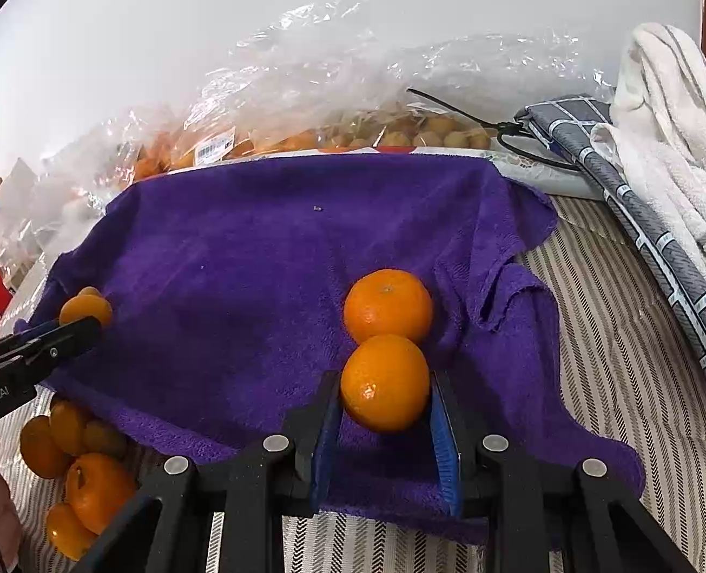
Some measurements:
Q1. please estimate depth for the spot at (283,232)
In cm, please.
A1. 22.6 centimetres.

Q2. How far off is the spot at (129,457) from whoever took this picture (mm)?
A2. 132 millimetres.

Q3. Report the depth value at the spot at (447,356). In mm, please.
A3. 142 millimetres.

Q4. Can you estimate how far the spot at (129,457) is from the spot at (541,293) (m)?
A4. 0.218 metres.

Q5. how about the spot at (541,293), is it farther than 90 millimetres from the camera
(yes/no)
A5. Yes.

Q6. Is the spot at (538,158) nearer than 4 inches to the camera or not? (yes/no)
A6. No.

